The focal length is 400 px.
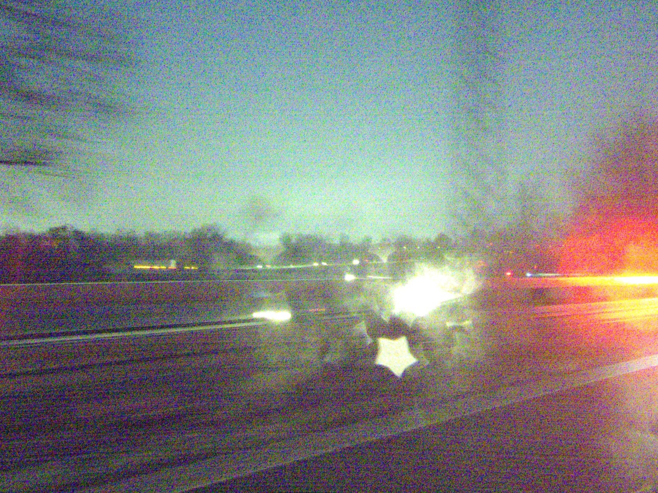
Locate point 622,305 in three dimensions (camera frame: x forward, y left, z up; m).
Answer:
(7.74, -5.36, -1.04)

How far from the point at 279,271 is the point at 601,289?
6.78m

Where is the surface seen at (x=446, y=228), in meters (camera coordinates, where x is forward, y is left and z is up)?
(20.62, -5.82, 0.85)

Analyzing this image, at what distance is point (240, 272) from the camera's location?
385 centimetres

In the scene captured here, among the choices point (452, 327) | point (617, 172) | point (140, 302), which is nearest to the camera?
point (140, 302)

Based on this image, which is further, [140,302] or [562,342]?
[562,342]

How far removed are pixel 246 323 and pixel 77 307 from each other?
18225 mm

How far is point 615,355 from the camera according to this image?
6.37 metres

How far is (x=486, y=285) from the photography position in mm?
5931

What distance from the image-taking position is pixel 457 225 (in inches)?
781

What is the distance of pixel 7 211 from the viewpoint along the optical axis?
35.9 ft

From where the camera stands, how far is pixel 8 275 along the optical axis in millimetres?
2924

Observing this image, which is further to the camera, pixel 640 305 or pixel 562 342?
pixel 640 305

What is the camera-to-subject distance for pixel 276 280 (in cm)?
412

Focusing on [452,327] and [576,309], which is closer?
[452,327]

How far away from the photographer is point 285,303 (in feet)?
14.4

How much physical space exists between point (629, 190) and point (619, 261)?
8.87 metres

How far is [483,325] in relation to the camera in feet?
18.2

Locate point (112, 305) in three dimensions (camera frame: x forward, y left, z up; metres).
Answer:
(3.23, 1.79, -0.46)

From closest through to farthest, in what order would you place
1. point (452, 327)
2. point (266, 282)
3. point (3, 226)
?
point (266, 282)
point (452, 327)
point (3, 226)

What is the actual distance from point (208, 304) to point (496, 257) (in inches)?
729

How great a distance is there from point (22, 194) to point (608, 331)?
47.2 ft

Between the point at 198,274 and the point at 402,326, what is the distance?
2.49 metres
